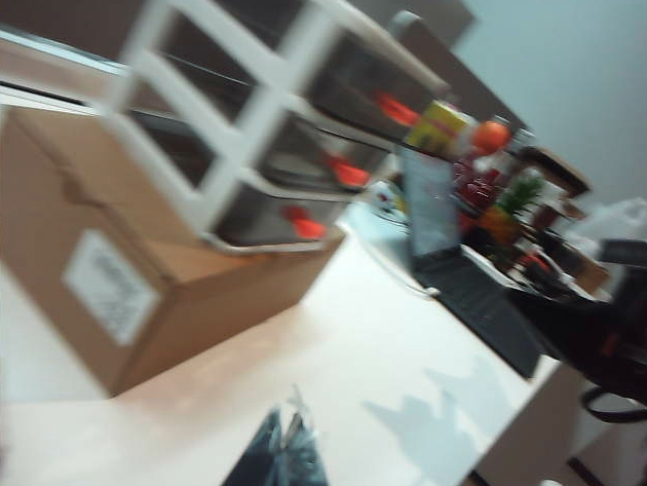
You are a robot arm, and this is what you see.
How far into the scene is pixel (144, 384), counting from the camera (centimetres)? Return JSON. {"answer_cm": 30.0}
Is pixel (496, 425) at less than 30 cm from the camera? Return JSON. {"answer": false}
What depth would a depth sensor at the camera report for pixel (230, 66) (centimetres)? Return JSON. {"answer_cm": 28.2}
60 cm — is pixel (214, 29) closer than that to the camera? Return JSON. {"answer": true}
